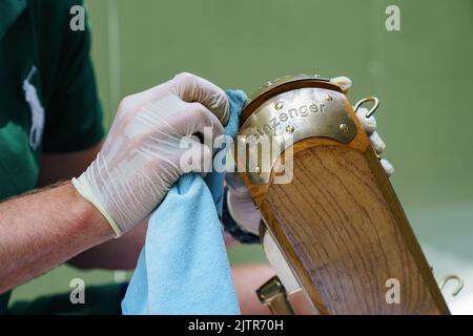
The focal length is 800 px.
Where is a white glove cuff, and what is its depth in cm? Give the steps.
Position in the image: (96, 204)
Endpoints: (74, 179), (121, 234)
Span in pixels = sqrt((121 - 74)**2 + (234 - 179)**2) = 72 px
Real span ~ 7.8 cm
Depth = focal length * real span / span in pixels = 800 * 7.8 / 72 = 86.7 cm
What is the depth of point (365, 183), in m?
0.794
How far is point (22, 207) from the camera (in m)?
0.877
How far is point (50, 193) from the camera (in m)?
0.874
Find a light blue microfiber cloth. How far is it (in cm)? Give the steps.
Position in the image: (187, 248)
Endpoints: (168, 313), (231, 90)
Span in pixels = sqrt((231 - 168)**2 + (313 - 90)**2) = 232 px
Real span ~ 22.0 cm
Depth = focal length * real span / span in pixels = 800 * 22.0 / 232 = 75.9 cm
